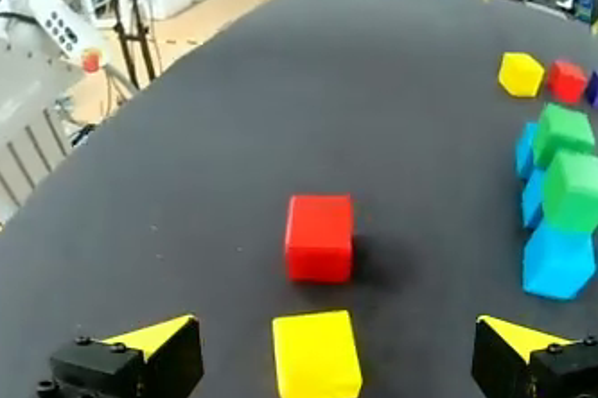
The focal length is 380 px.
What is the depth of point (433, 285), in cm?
18.4
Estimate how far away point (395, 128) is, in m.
0.278
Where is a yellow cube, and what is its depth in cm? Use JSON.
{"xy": [316, 363], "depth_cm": 12.4}
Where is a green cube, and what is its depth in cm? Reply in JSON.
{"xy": [577, 185], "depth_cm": 15.7}
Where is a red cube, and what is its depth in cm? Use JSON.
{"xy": [316, 242], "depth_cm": 16.4}
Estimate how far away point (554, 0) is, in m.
2.097
